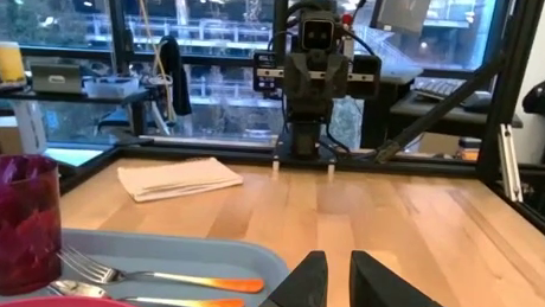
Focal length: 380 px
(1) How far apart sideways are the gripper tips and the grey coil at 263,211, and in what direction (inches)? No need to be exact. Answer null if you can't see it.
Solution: null
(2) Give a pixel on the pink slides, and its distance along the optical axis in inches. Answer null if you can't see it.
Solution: null
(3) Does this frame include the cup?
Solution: yes
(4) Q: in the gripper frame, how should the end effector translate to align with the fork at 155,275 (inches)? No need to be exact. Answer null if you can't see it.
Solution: 6 inches left / 6 inches down
